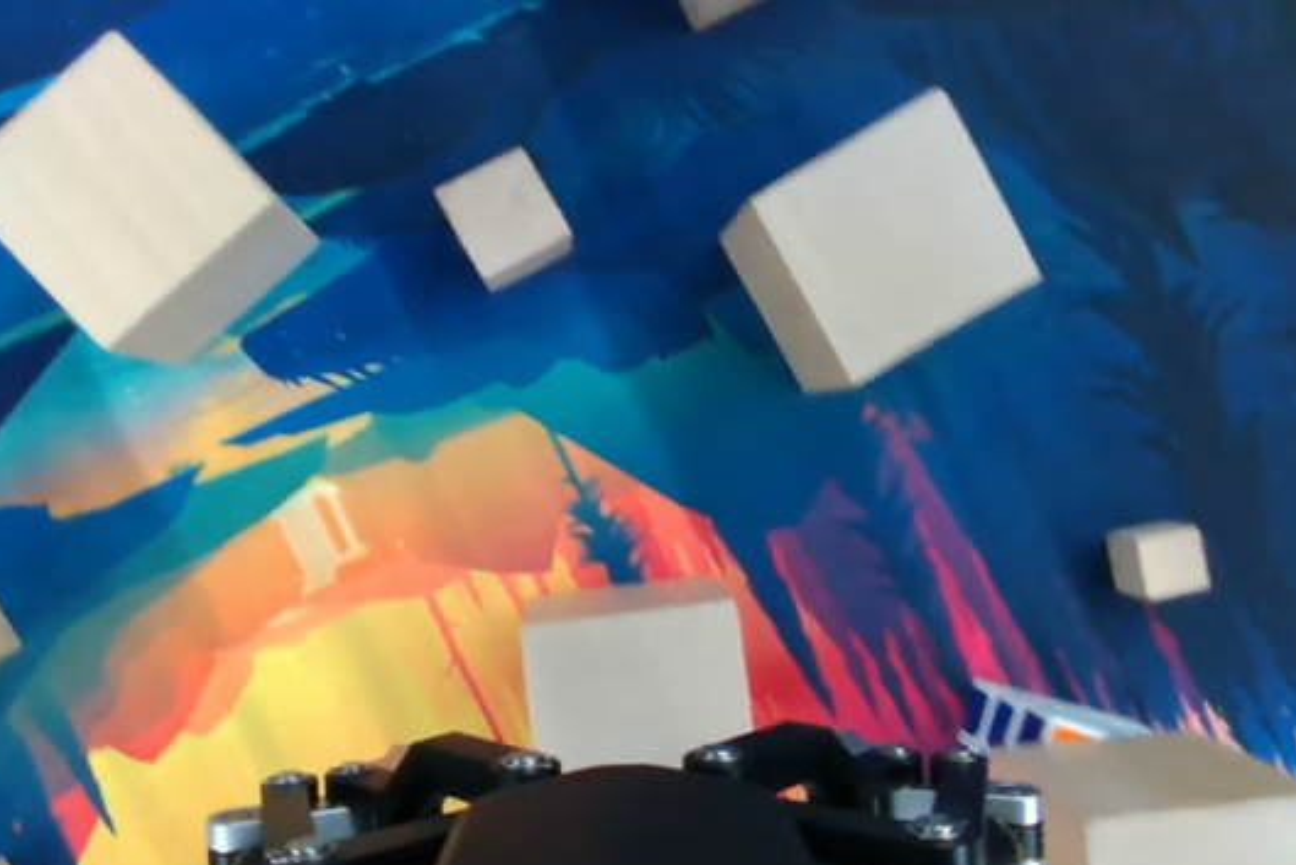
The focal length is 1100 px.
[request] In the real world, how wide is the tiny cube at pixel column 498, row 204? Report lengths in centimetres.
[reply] Roughly 2.9 cm
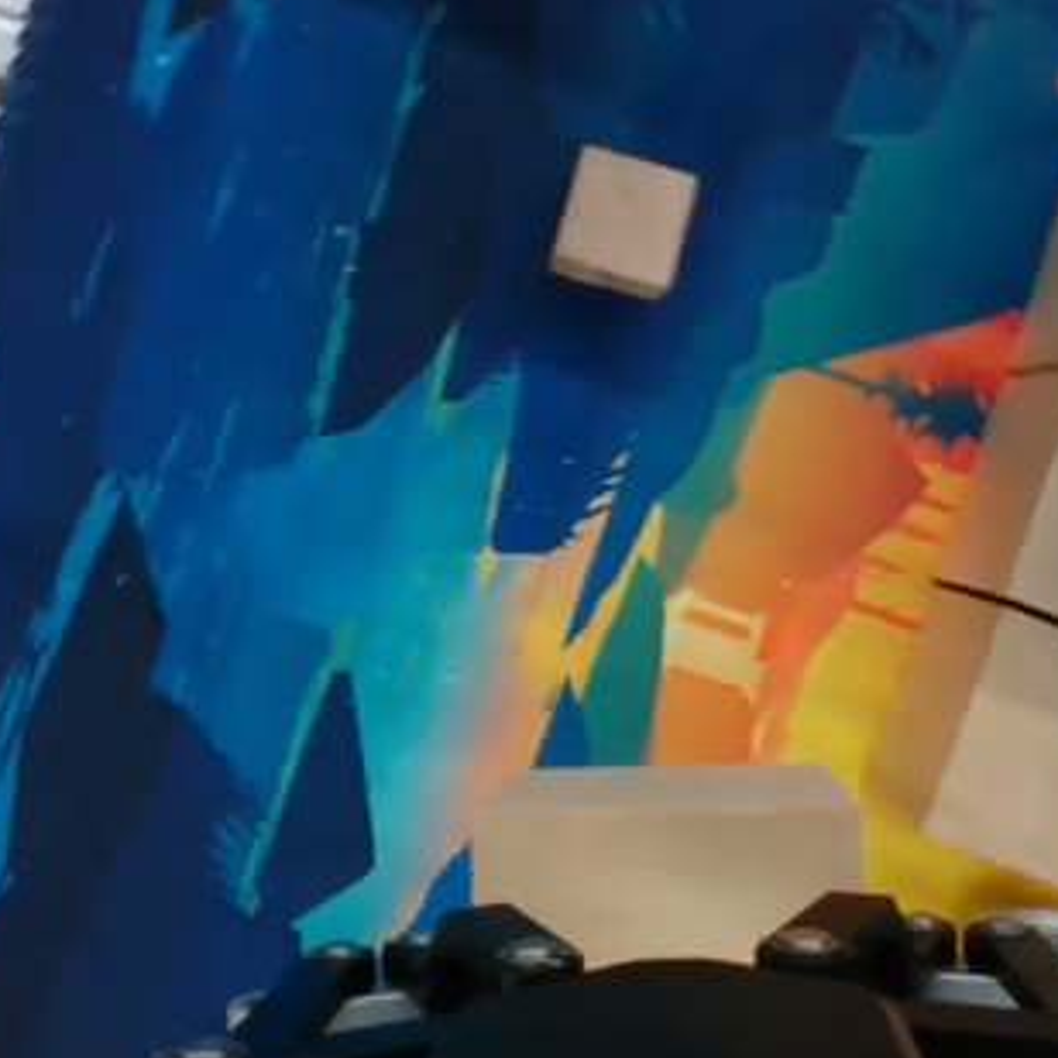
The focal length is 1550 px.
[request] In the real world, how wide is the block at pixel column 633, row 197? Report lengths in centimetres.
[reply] Roughly 2.9 cm
